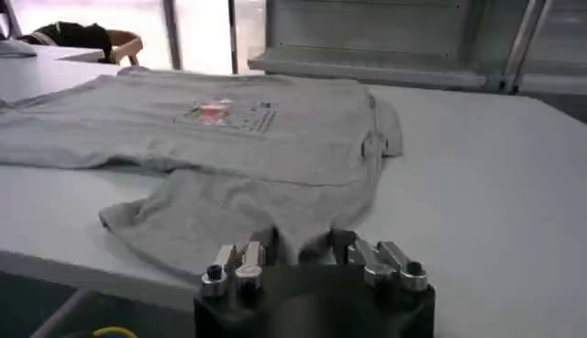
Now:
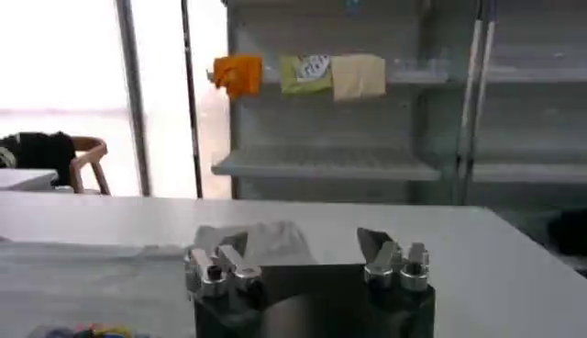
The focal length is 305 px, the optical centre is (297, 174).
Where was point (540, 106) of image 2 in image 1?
out of view
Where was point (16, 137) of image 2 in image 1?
[56, 26]
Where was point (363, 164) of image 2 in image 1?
[403, 67]
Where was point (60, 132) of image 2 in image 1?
[95, 24]
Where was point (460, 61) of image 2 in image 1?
out of view
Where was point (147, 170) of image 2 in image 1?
[181, 69]
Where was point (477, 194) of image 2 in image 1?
hidden
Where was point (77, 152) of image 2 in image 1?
[113, 46]
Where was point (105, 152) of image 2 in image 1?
[141, 45]
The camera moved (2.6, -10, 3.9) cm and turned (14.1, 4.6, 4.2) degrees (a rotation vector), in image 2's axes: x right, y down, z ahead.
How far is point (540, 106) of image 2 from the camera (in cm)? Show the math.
Match in image 1: out of view, so can't triangulate
Estimated depth ≈ 139.7 cm
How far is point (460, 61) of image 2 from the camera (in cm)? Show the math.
Match in image 1: out of view, so can't triangulate
Estimated depth ≈ 108.0 cm
